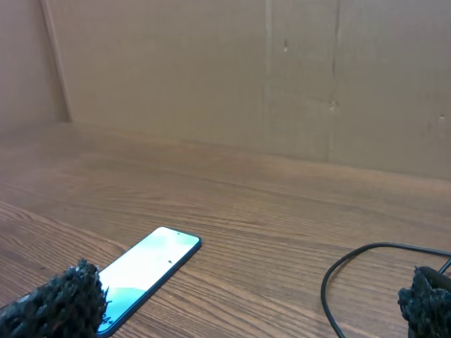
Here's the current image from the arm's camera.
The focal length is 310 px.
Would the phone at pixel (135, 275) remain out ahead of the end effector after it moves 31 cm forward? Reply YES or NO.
NO
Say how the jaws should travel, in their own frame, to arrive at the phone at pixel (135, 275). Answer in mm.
Shift 144 mm left, 186 mm down and 195 mm forward.
